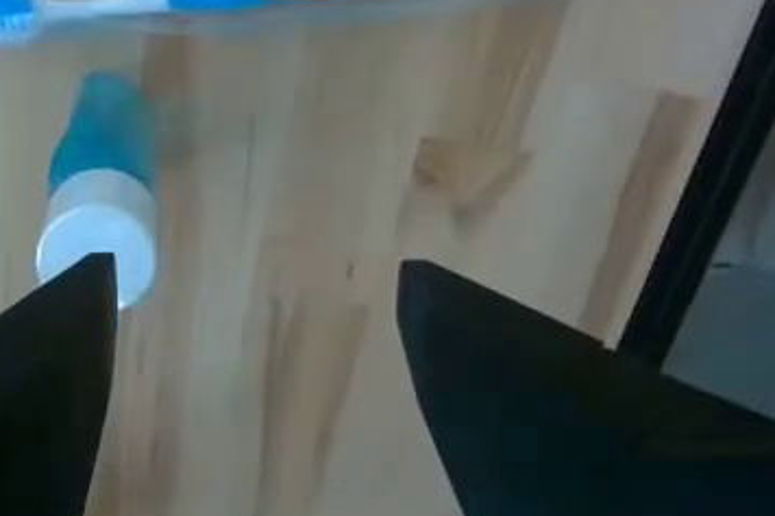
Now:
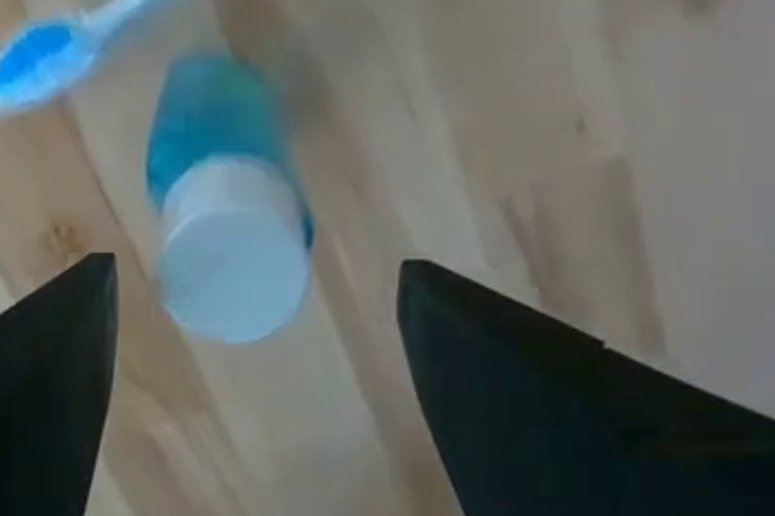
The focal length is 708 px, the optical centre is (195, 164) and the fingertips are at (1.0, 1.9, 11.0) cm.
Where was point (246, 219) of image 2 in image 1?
[124, 226]
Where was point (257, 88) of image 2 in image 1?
[151, 126]
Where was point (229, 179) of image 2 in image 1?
[119, 191]
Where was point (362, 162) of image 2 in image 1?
[193, 216]
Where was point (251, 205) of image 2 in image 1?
[130, 218]
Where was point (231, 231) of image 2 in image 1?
[111, 229]
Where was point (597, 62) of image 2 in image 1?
[384, 231]
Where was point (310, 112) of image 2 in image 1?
[177, 160]
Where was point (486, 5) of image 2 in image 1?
[333, 152]
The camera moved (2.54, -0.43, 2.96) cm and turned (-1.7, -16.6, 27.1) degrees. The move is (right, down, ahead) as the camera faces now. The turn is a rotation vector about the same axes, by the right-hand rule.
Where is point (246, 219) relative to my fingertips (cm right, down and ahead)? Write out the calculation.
Match in image 1: (124, 226)
Lens distortion: small
Without the rotation = (124, 226) rotated by (1.7, 16.6, -27.1) degrees = (355, 184)
Disparity in x = 355 − 246 = 109 px
Pixels from centre = 355 − 195 = 160 px
Depth = (focal length × move right − pixels from centre × move ahead) / disparity = (708 × 2.54 − 160 × 2.96) / 109 = (1798.32 − 473.6) / 109 = 1324.72 / 109 = 12.2 cm
Right of the camera = (x − centre x) × depth / focal length = (246 − 195) × 12.2 / 708 = 0.9 cm
Down from the camera = (y − centre y) × depth / focal length = (219 − 164) × 12.2 / 708 = 0.9 cm
From the fingertips = (right, down, depth) − fingertips = (0.9, 0.9, 12.2) − (1.0, 1.9, 11.0) = (-0.1, -1.0, 1.2) cm
Between the fingers? no
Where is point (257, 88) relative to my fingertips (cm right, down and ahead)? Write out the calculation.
Match in image 1: (151, 126)
Lens distortion: small
Without the rotation = (151, 126) rotated by (1.7, 16.6, -27.1) degrees = (333, 81)
Disparity in x = 333 − 257 = 76 px
Pixels from centre = 333 − 195 = 138 px
Depth = (focal length × move right − pixels from centre × move ahead) / disparity = (708 × 2.54 − 138 × 2.96) / 76 = (1798.32 − 408.48) / 76 = 1389.84 / 76 = 18.3 cm
Right of the camera = (x − centre x) × depth / focal length = (257 − 195) × 18.3 / 708 = 1.6 cm
Down from the camera = (y − centre y) × depth / focal length = (88 − 164) × 18.3 / 708 = -2.0 cm
From the fingertips = (right, down, depth) − fingertips = (1.6, -2.0, 18.3) − (1.0, 1.9, 11.0) = (0.6, -3.9, 7.3) cm
Between the fingers? no
